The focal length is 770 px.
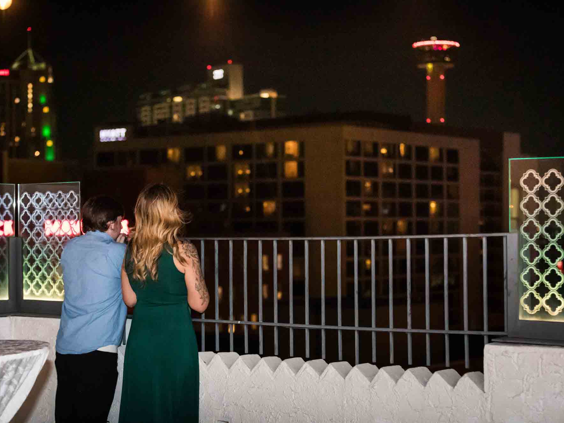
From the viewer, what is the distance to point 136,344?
3.43m

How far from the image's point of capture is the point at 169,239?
325cm

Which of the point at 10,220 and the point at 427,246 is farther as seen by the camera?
the point at 10,220

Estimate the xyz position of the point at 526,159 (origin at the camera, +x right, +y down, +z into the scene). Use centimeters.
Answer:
(133, -28, 417)

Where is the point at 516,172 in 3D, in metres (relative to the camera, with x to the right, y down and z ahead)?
(1.28, -0.21, 4.18)

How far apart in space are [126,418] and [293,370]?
151 centimetres

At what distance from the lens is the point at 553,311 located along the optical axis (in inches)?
160

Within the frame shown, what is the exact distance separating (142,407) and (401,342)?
257 ft

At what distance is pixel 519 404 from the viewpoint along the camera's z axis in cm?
396

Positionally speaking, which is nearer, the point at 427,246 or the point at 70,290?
the point at 70,290

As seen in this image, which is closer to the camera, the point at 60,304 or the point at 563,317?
the point at 563,317

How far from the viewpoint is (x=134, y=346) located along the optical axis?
3436 mm

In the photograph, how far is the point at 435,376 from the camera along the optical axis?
425 centimetres

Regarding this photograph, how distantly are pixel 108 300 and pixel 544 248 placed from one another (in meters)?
2.31

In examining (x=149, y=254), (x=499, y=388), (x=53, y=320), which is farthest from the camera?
(x=53, y=320)

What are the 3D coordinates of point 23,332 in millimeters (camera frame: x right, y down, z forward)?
(-1898, 890, 5650)

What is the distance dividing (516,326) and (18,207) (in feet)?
12.5

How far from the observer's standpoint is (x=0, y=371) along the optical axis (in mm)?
3480

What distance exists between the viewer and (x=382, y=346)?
261 feet

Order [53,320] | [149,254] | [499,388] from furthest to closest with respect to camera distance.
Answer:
[53,320], [499,388], [149,254]

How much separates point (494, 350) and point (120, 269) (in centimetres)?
197

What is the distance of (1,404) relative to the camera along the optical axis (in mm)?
3558

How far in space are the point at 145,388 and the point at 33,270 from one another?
276 cm
